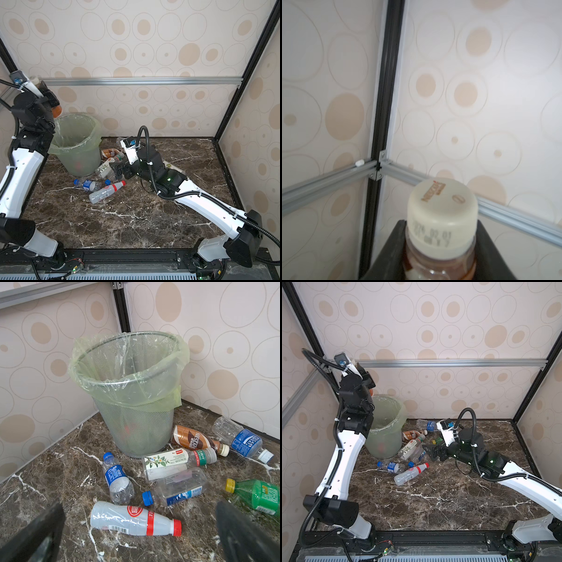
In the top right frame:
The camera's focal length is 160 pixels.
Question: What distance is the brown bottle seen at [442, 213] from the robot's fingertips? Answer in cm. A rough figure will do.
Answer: 4 centimeters.

